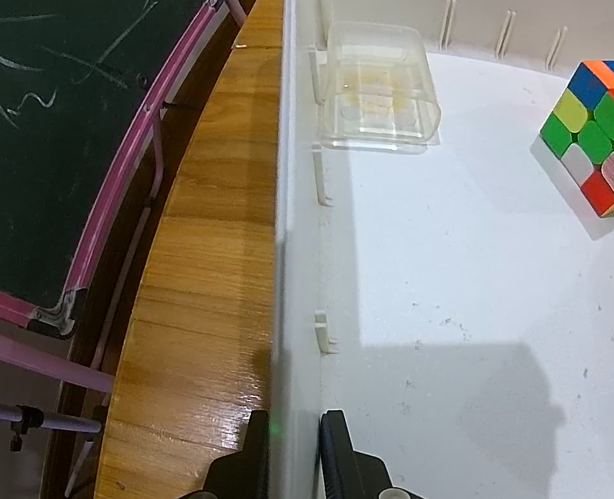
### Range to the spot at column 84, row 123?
313mm

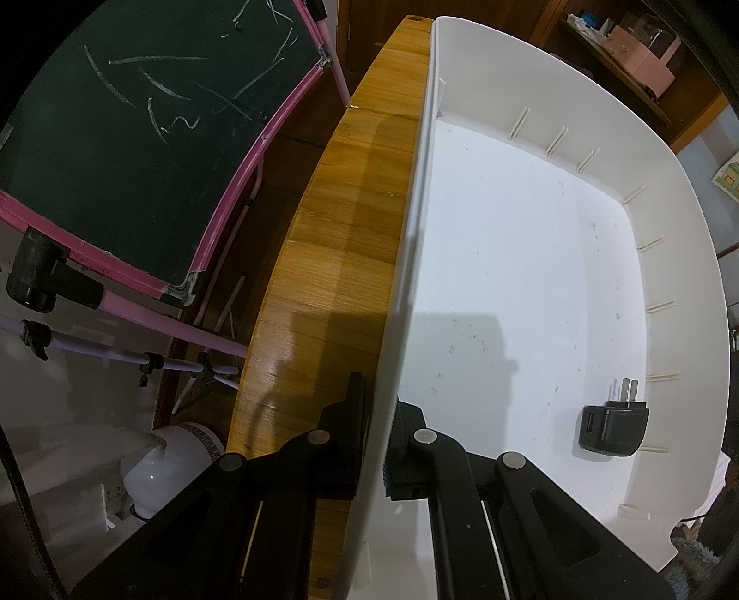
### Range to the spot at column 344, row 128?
170mm

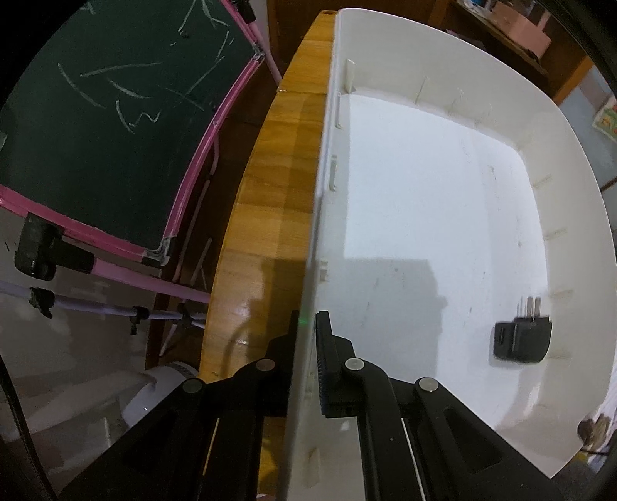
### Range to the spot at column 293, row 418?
64mm

